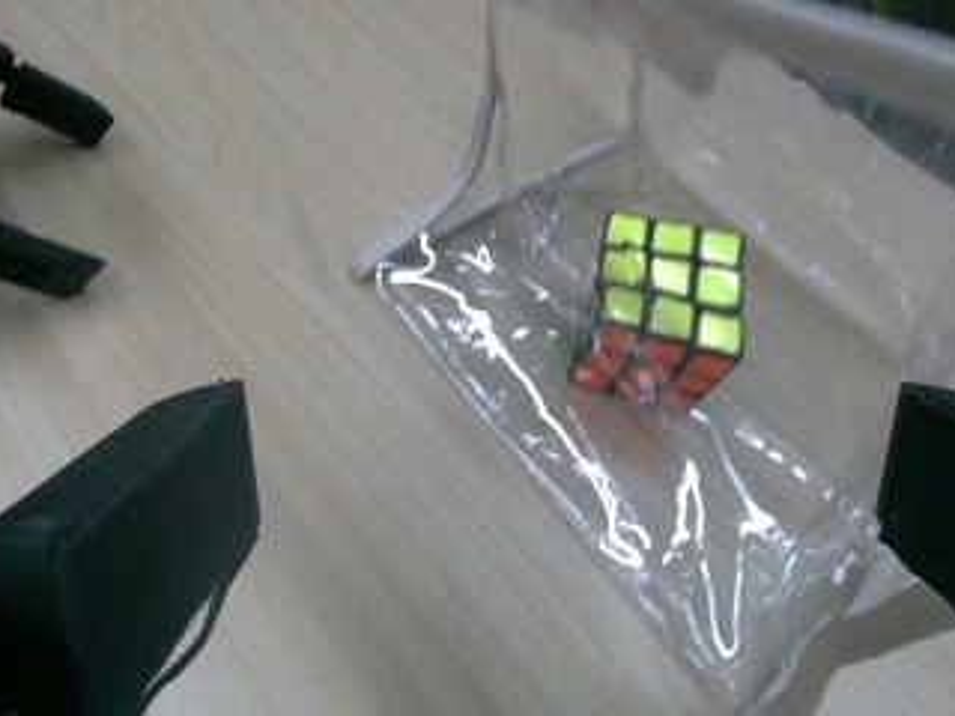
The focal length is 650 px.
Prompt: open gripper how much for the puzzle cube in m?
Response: About 0.055 m.

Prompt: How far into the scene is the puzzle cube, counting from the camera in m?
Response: It's about 0.239 m away.

